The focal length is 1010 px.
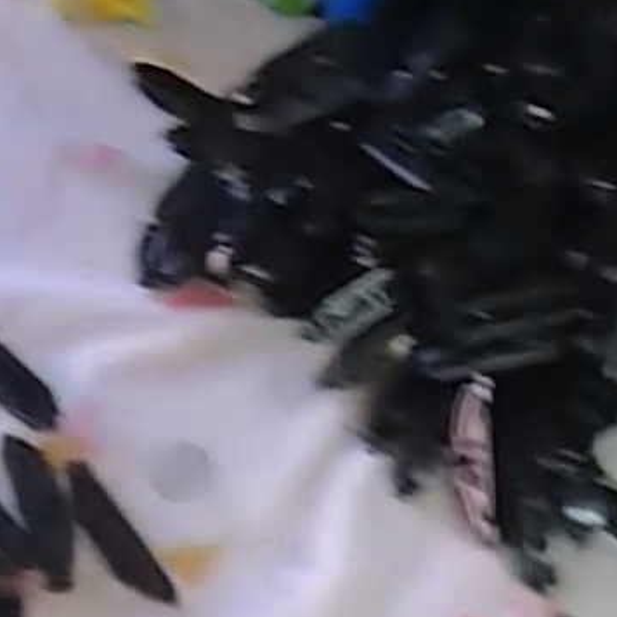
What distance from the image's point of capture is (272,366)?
52.7 cm

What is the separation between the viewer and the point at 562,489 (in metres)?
0.485

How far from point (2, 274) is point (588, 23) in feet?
1.139

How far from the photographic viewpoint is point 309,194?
54.7 centimetres

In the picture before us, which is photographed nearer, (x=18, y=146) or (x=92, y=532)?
(x=92, y=532)

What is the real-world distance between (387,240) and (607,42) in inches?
6.25

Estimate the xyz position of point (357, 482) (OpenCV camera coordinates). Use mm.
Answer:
(24, 85, 496)

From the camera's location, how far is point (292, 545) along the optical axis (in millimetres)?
475

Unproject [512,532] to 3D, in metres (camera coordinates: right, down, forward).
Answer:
(0.096, 0.106, 0.484)

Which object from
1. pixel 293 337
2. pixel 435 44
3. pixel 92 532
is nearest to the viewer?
pixel 92 532

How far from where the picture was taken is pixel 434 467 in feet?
1.636

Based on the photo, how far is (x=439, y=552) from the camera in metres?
0.480

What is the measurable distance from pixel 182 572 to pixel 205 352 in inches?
4.66

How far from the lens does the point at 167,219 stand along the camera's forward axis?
0.537 meters

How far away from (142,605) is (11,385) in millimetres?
128

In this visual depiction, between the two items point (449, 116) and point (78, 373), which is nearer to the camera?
point (78, 373)

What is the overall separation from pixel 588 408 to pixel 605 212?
0.322 ft

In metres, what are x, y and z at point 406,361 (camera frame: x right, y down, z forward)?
(0.050, 0.027, 0.516)

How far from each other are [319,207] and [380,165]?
42mm

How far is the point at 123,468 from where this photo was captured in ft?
1.580

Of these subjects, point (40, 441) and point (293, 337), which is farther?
point (293, 337)

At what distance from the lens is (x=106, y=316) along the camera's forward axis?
530mm

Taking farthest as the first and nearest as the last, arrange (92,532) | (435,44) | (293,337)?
(435,44)
(293,337)
(92,532)
